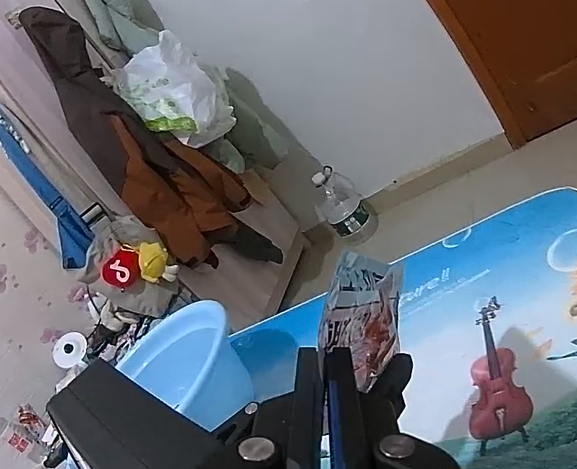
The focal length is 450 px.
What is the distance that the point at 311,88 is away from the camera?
1632mm

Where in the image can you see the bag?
[365,318]

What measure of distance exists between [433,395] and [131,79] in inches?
52.94

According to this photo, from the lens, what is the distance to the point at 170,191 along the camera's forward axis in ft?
4.126

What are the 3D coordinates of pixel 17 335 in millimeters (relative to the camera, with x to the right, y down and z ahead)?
(-911, 330, 1260)

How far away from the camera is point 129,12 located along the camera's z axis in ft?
4.770

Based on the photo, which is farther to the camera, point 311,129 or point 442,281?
point 311,129

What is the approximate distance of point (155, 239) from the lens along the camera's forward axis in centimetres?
123.8

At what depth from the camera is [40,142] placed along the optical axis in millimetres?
1151

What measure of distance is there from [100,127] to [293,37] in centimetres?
78.6

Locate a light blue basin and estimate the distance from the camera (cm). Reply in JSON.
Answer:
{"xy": [188, 355], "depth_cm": 52.0}

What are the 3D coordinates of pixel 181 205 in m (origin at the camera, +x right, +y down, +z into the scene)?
(-0.317, -0.084, 1.284)

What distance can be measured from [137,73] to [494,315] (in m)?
1.313

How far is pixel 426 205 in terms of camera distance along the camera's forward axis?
164.4 centimetres

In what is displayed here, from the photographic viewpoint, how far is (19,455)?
108.2cm

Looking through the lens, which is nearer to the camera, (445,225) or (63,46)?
(63,46)

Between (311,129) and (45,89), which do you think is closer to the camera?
(45,89)

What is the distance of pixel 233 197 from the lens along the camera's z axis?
1.393 meters

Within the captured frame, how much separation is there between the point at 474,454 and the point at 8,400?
4.632 ft
